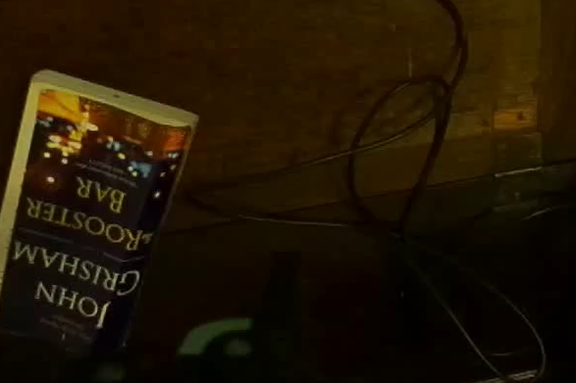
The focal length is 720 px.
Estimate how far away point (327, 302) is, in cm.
61.4
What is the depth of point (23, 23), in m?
0.472
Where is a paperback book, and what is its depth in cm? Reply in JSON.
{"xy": [94, 219], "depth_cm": 49.7}
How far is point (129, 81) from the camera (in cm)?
50.2
